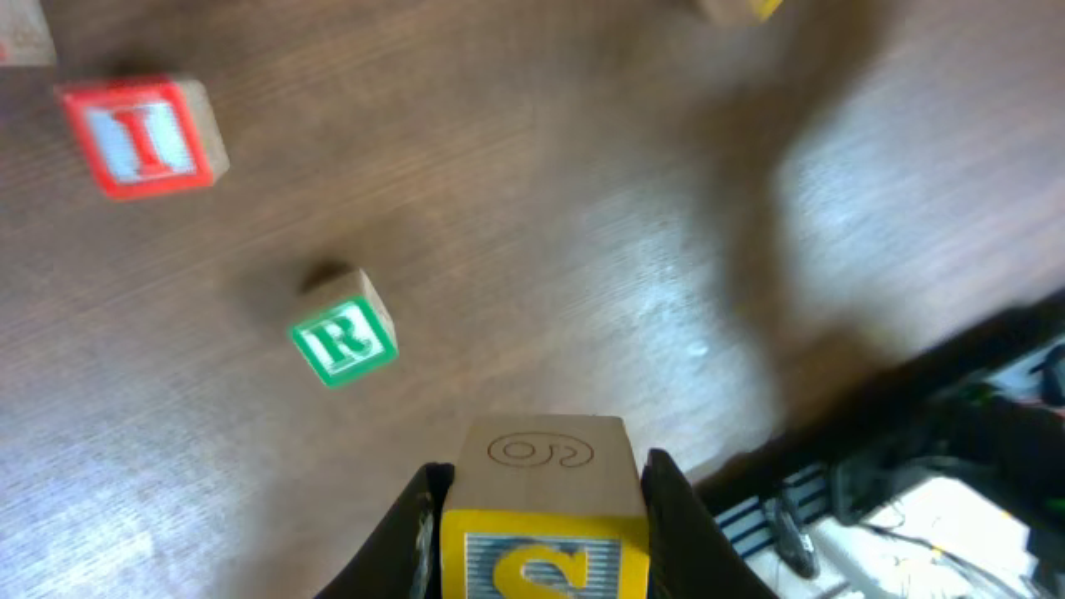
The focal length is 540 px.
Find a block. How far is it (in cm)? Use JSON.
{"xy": [544, 531], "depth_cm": 7.7}
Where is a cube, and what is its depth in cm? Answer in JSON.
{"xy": [345, 330], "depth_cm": 19.7}
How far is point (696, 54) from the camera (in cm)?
23.0
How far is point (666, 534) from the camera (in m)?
0.068
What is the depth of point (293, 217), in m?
0.206
